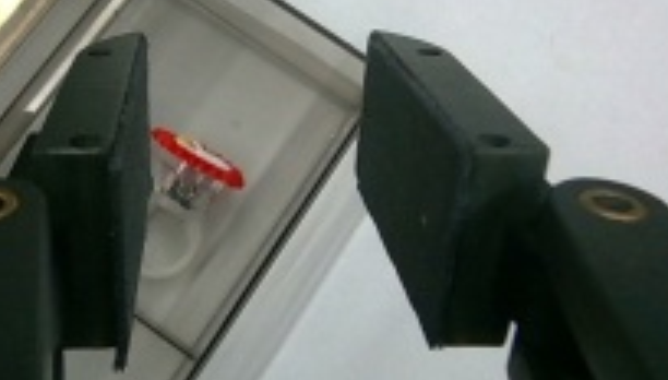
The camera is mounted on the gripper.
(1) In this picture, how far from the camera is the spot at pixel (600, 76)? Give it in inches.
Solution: 7.9
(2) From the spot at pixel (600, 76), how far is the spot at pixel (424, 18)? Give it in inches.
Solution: 1.9
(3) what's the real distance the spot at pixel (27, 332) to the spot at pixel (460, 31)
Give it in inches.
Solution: 6.3
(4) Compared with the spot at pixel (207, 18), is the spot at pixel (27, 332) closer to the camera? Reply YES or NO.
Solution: YES
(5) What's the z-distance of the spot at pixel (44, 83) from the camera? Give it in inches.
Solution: 6.7
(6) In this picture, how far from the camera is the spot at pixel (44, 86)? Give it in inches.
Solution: 6.7
